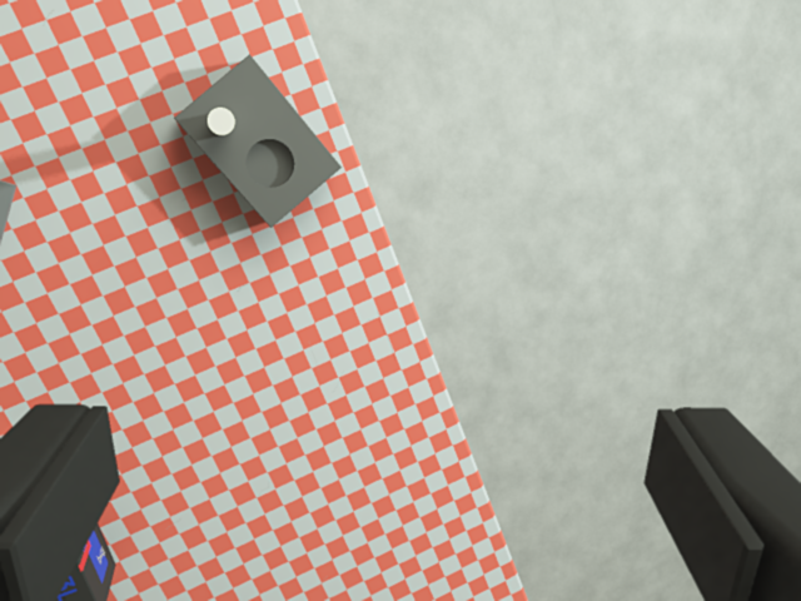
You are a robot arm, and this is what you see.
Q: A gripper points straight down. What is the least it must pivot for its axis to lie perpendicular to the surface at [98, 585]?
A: 90°.
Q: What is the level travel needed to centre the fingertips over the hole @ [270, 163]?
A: 3.4 cm.
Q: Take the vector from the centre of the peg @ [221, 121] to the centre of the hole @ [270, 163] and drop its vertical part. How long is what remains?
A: 3.2 cm.
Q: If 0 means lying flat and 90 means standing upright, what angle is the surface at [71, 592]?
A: 0°.
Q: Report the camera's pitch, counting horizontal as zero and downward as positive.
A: 71°.
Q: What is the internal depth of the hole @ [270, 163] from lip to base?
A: 0.6 cm.
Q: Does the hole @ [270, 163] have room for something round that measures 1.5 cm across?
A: Yes.
